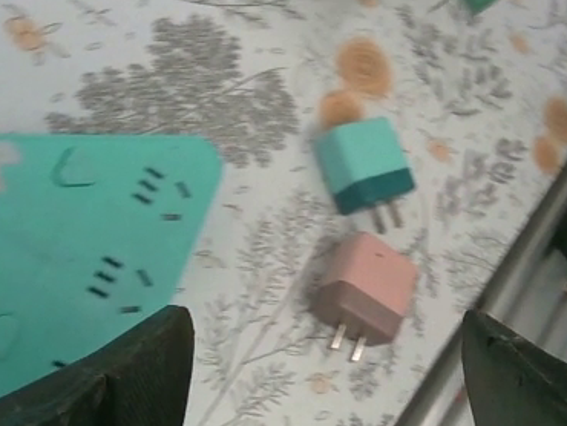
To move the teal plastic power strip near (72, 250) away from the middle of the image, do I slide it left or right?
Left.
After a horizontal flip of the image, would the teal plastic power strip sit on the left side of the teal plug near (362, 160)?
No.
If the photo is cropped starting at the lower edge, would the teal plug be removed before the teal plastic power strip?
No.
